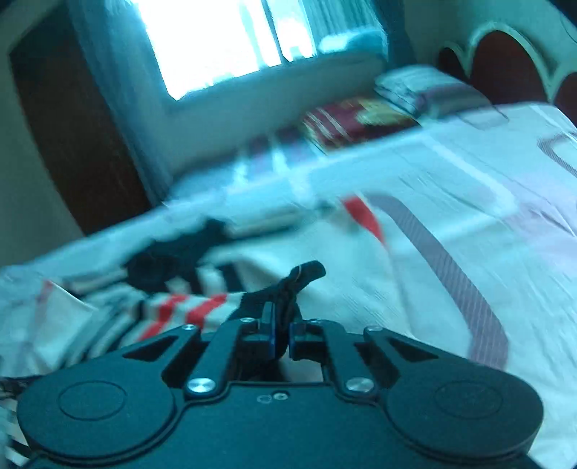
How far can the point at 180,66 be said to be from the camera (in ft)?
4.913

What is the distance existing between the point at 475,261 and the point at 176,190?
1461 mm

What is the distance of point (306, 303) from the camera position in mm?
197

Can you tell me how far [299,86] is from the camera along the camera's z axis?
1.567m

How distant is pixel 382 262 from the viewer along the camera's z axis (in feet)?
0.672

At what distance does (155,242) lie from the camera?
0.360 m

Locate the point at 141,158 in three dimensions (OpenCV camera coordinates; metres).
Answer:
(-0.966, -0.594, 1.561)

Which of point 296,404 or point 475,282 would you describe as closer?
point 296,404

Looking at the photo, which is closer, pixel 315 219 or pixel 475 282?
pixel 475 282

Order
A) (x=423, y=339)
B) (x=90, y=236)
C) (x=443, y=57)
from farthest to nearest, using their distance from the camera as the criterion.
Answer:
(x=90, y=236), (x=443, y=57), (x=423, y=339)

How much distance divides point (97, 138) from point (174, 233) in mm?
1863

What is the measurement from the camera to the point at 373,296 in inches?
7.15

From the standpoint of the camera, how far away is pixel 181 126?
1.607 meters

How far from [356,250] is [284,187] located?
20.4cm

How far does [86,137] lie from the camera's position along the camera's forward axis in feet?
4.905

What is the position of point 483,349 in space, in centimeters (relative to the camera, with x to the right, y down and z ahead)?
(13.6, 7.0, 13.5)

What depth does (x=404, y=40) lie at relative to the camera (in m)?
1.316

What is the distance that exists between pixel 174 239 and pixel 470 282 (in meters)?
0.353

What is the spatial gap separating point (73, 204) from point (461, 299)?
256.7cm

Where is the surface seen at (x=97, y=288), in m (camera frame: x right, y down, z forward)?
(-0.272, 0.061, 0.319)

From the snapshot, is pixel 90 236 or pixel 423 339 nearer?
pixel 423 339

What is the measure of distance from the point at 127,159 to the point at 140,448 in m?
2.098

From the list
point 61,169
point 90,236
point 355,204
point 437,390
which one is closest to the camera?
point 437,390
